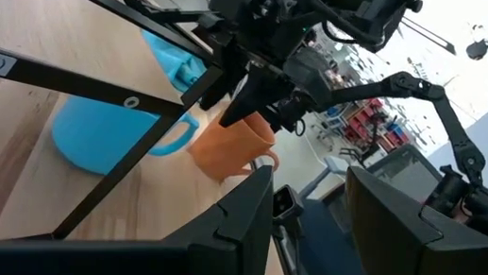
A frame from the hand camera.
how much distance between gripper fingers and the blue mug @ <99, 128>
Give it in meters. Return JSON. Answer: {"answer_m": 0.211}
